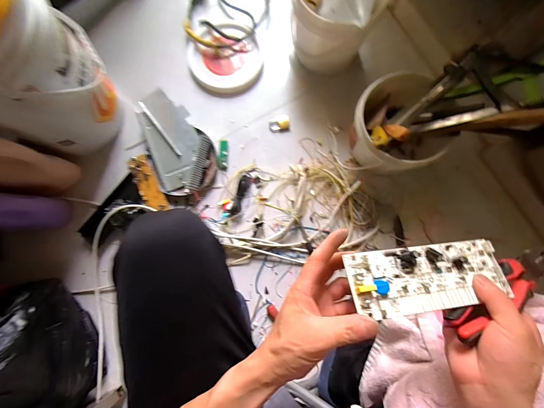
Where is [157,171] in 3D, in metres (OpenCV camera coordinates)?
(-0.321, -0.090, 0.754)

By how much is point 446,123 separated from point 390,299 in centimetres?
50.0

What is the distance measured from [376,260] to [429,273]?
0.203ft

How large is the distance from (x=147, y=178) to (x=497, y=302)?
0.748 meters

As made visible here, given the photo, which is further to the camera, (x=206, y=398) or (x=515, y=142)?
(x=515, y=142)

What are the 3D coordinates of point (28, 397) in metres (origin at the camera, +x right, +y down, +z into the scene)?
(-0.473, 0.375, 0.522)

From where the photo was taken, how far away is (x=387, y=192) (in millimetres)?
744

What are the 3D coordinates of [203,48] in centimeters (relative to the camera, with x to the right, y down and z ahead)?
(-20.3, -45.7, 79.5)

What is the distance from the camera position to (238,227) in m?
0.740

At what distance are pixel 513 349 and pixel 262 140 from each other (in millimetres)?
668

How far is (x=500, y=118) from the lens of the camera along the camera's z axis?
0.530 meters

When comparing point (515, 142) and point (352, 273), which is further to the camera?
point (515, 142)

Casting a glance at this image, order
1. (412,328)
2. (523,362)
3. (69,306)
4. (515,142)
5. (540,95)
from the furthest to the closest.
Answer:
(515,142) > (69,306) > (540,95) > (412,328) > (523,362)

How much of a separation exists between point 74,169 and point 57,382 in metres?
0.521

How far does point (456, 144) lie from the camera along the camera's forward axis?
0.764 metres

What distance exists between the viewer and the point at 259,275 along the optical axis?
723 millimetres

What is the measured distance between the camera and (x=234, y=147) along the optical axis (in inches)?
30.55

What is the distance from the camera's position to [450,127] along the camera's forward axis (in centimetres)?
60.0

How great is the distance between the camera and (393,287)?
0.945ft

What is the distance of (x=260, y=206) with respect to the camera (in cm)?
75.2

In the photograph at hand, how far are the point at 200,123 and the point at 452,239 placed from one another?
2.492 feet

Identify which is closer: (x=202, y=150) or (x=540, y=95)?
(x=540, y=95)

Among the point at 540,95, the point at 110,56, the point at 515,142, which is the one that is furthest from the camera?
the point at 110,56
